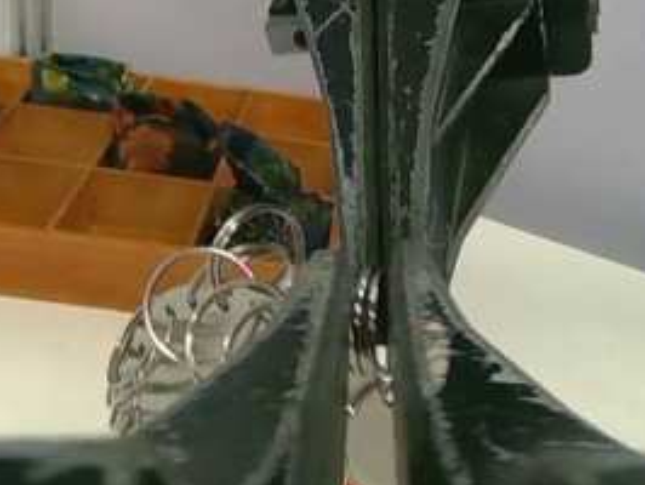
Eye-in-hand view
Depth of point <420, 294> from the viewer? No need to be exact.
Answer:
The camera is 12 cm from point <420, 294>.
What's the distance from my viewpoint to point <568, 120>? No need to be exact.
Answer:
Roughly 75 cm from the viewpoint.
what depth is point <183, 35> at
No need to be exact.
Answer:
Somewhere near 89 cm.
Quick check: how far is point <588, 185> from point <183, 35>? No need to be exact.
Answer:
Around 40 cm, point to point.
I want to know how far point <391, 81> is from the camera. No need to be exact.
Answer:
It's roughly 16 cm from the lens.
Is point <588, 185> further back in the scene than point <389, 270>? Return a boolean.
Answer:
true
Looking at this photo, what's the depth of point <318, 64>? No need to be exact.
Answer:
It's about 17 cm away.
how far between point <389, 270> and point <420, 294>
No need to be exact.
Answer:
About 4 cm.
